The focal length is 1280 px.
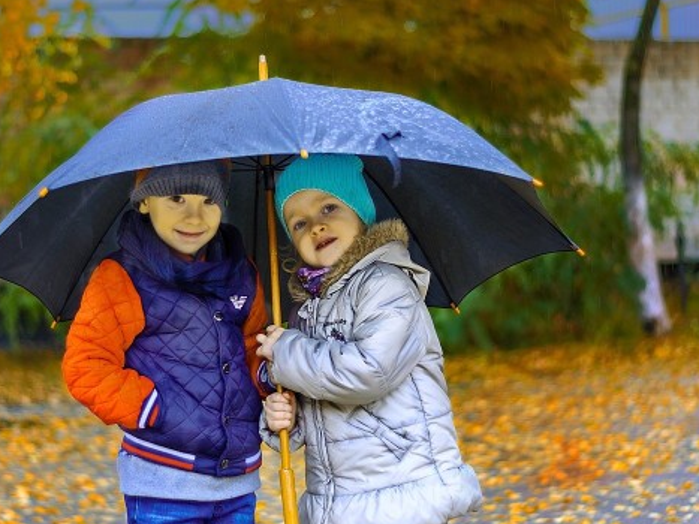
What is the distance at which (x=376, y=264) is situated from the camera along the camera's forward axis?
336 cm

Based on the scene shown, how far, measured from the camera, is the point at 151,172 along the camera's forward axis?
333cm

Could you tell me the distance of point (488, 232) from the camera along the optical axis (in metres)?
3.74

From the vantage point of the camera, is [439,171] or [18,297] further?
[18,297]

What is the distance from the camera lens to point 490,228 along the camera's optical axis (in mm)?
3726

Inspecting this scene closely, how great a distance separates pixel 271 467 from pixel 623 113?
6.18m

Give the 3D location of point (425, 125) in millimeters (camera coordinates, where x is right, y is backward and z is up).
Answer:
(189, -3174, 339)

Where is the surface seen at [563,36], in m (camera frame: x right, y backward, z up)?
(1.83, -11.03, 1.93)

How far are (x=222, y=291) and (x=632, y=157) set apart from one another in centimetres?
969

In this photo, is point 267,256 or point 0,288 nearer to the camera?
point 267,256

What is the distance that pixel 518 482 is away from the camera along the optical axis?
24.0 feet

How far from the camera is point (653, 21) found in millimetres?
12142

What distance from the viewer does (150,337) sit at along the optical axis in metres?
3.29

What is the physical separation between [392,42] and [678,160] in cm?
593

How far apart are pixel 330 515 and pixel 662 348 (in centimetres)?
925

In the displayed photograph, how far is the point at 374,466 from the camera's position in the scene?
3260 mm

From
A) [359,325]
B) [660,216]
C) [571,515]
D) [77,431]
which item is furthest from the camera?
[660,216]

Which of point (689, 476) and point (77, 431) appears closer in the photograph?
point (689, 476)

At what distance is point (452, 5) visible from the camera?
1043cm

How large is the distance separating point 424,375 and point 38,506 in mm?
4252

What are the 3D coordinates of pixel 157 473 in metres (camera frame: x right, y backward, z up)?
(-0.50, -3.28, -0.55)

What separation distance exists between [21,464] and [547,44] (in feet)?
18.4

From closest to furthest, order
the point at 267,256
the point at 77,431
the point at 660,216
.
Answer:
the point at 267,256 < the point at 77,431 < the point at 660,216
